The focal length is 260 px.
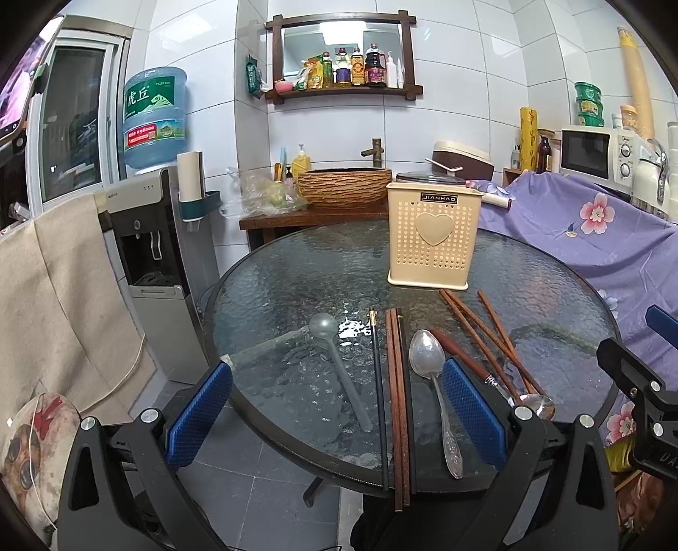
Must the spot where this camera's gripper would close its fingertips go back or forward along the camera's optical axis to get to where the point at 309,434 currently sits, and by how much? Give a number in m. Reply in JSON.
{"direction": "forward", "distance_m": 0.060}

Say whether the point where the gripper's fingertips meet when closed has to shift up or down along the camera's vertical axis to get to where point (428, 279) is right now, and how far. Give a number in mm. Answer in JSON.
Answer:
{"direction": "up", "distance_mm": 45}

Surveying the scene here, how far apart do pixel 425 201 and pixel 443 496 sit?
1.133 ft

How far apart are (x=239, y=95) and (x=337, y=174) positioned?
54.1 cm

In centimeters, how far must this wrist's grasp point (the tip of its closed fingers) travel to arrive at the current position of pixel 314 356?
15.6

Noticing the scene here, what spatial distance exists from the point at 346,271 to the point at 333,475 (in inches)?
14.05

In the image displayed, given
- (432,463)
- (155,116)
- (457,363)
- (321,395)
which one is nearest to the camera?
(457,363)

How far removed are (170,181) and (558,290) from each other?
1.073 metres

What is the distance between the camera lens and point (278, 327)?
33.0 centimetres

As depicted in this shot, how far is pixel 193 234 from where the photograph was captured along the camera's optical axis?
33.48 inches

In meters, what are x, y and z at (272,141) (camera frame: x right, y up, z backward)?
(-0.347, 0.752, -1.179)

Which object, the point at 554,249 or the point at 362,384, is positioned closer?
the point at 362,384

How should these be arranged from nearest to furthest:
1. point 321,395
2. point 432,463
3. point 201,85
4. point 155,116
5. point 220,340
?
point 432,463 → point 321,395 → point 220,340 → point 155,116 → point 201,85

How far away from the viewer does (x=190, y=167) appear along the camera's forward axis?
0.674 m

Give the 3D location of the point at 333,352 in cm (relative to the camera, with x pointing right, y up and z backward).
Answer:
(-0.6, -7.5, -28.2)

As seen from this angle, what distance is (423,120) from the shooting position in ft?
3.560

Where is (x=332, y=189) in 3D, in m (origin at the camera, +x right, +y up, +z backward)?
(-0.024, 0.344, -0.887)

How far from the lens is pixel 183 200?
721mm

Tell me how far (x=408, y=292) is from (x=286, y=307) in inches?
7.34

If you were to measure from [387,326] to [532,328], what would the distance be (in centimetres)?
21.1

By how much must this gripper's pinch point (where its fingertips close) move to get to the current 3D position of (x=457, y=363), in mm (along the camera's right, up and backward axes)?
(52, 1, 30)

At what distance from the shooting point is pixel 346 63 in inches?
35.65

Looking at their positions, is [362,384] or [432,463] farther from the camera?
[362,384]

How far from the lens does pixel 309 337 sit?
0.309 metres

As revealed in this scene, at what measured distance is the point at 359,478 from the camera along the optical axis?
5.88 inches

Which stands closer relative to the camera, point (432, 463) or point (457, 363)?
point (457, 363)

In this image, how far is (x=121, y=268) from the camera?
77.5cm
